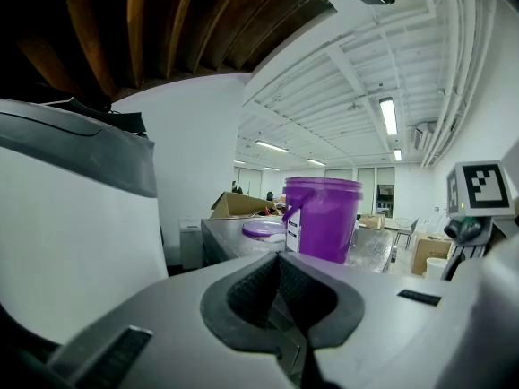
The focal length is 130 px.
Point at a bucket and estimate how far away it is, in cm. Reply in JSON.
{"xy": [324, 220], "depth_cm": 20.8}
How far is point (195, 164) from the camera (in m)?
1.224
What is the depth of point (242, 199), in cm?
106.7
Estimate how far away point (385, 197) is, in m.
4.080
